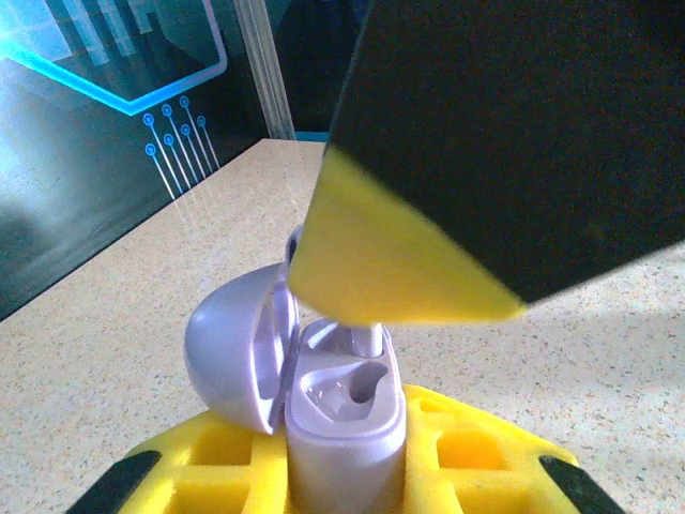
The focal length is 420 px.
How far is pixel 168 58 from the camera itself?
2.035 feet

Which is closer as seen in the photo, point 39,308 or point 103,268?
point 39,308

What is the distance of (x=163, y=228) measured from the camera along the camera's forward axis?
0.598 meters

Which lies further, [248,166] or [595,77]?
[248,166]

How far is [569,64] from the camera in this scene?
1.69 inches

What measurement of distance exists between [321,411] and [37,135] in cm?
57.9

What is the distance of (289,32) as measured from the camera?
72.3 cm

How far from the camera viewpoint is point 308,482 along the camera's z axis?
63 millimetres

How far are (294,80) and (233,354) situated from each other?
2.616 feet

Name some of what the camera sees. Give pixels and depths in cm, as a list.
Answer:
- pale lavender charging case [345, 423]: 6.3 cm

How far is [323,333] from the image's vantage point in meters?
0.088

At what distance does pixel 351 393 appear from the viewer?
75mm

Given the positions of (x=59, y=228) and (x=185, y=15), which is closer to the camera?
(x=59, y=228)

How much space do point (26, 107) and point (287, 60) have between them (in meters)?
0.429

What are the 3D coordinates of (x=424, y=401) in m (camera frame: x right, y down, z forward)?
(0.015, 0.026, 0.076)

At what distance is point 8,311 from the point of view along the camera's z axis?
19.41 inches

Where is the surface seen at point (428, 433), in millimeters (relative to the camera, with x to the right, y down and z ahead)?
(14, 28, 66)

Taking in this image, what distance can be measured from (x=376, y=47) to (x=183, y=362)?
0.394 meters
